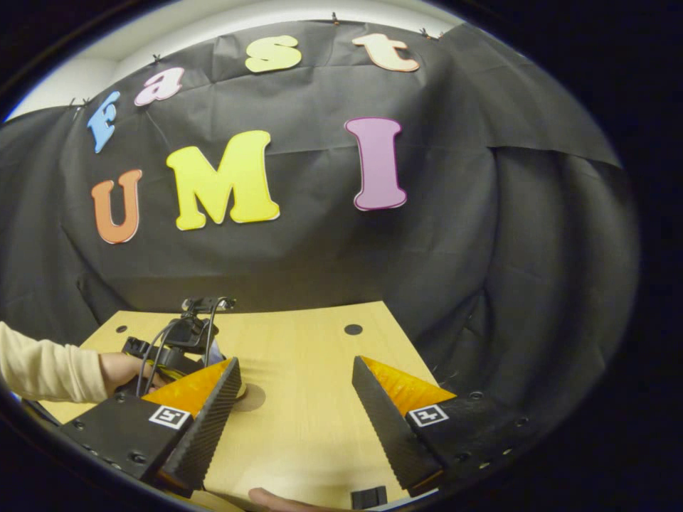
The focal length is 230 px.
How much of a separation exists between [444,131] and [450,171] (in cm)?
16.8

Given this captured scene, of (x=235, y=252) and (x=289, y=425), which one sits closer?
(x=289, y=425)

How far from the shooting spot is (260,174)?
608mm

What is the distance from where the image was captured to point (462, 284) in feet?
2.532

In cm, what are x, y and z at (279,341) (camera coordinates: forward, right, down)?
(59.4, -17.0, 27.9)

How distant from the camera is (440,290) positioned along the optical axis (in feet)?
2.548

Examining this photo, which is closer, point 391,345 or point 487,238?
point 391,345

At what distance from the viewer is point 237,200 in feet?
2.025

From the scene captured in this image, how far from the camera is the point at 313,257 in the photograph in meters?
0.692

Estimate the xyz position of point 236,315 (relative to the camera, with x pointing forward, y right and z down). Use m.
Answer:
(0.707, -0.357, 0.236)

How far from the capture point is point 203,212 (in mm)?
608

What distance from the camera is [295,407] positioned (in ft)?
1.238

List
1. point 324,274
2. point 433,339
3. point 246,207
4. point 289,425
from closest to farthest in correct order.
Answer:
point 289,425 → point 246,207 → point 324,274 → point 433,339

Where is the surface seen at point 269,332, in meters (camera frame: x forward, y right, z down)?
(0.632, -0.209, 0.264)

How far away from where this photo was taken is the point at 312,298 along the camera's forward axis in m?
0.738

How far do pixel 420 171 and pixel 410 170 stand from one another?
39 millimetres

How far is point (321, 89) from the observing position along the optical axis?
0.563 m

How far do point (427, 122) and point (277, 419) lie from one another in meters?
1.023

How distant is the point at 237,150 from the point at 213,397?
2.349ft

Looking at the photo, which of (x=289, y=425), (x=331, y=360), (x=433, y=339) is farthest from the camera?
(x=433, y=339)

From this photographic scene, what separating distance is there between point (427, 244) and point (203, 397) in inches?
29.37

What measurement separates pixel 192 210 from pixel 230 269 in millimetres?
253
